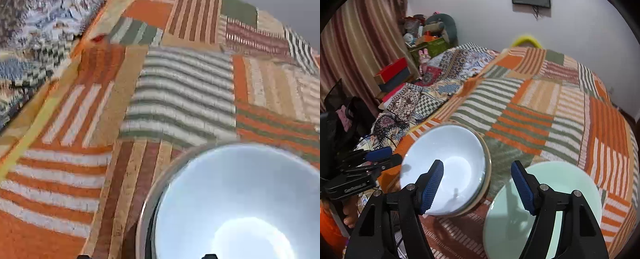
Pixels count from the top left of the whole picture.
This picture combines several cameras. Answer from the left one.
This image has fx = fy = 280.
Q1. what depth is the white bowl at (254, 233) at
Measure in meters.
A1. Roughly 0.180 m from the viewpoint.

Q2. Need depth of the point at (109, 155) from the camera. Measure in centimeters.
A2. The depth is 25.9 cm.

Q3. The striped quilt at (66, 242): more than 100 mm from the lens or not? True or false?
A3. True

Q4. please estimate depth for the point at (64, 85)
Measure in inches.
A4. About 15.0 in.

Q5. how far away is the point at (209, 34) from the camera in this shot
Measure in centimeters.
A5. I'd say 66.7 cm.

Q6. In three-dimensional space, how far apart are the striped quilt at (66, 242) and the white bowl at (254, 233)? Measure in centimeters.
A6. Somewhere around 13.9 cm.

